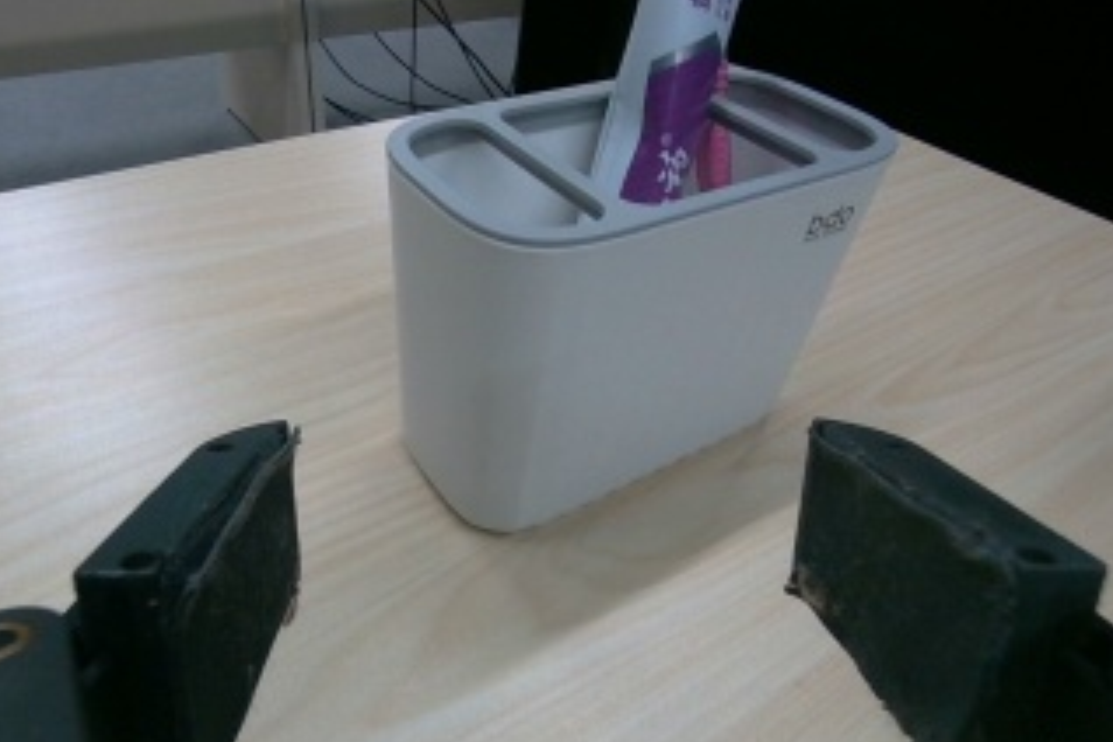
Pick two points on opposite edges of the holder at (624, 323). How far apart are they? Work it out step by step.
True size ≈ 16.7 cm
Edges: (399, 370), (867, 116)
Size in pixels = √((867 - 399)² + (370 - 116)²) = 532 px
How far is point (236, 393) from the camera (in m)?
0.292
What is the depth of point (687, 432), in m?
0.263
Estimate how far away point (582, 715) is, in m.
0.207
